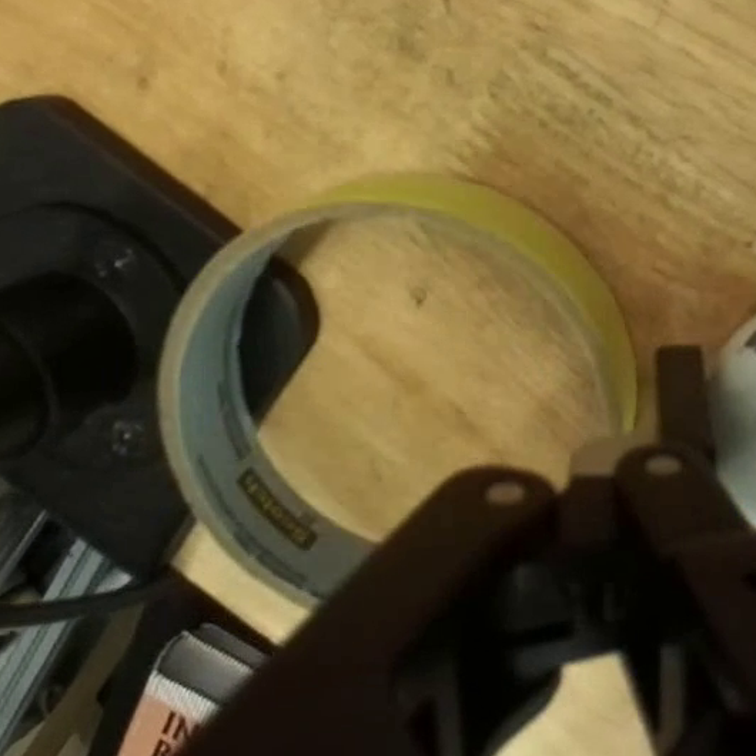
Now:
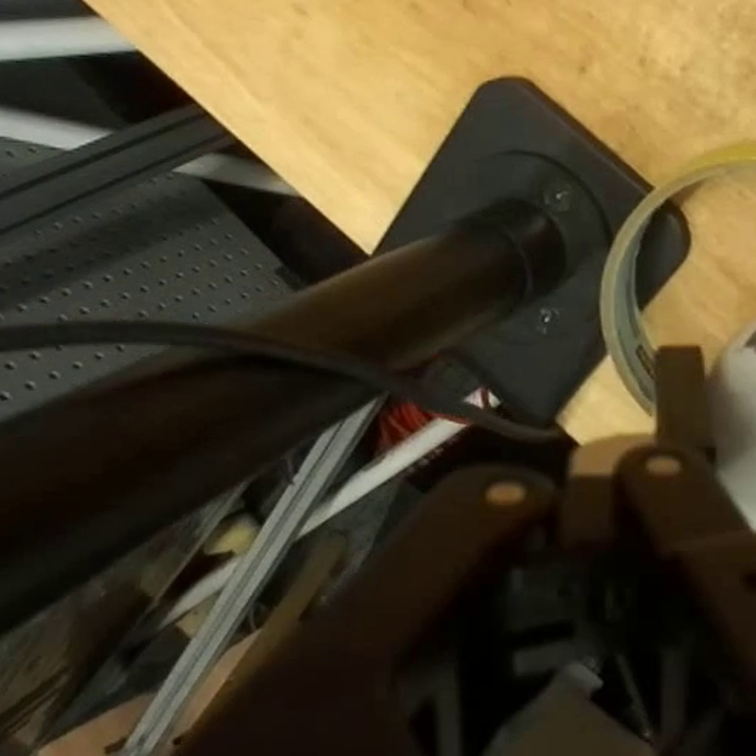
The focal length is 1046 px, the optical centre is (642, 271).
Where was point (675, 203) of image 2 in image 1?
[288, 263]
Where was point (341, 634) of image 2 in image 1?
on the gripper
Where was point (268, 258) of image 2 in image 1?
hidden
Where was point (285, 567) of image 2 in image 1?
[77, 645]
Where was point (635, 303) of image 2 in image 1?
[242, 408]
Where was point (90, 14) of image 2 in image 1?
out of view
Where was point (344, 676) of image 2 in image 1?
on the gripper
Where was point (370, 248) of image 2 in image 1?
out of view
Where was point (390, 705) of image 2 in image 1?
on the gripper
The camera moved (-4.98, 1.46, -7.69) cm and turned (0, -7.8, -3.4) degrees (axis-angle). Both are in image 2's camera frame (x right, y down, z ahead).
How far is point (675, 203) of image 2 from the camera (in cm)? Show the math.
In image 1: (288, 263)
Lens distortion: small
With the camera's turn undone = (288, 263) rotated by (0, 7.8, 3.4) degrees = (442, 247)
Disparity in x = 442 - 675 = -233 px
Pixels from centre = 442 - 642 = -200 px
Depth = (focal length * move right - pixels from centre * move ahead) / disparity = (1046 * (-4.98) - (-200) * (-7.69)) / (-233) = (-5209.08 - 1538) / (-233) = -6747.08 / (-233) = 29.0 cm
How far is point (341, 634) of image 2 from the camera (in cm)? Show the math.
In image 1: it moves with the camera, so can't triangulate
Depth ~ 9.6 cm
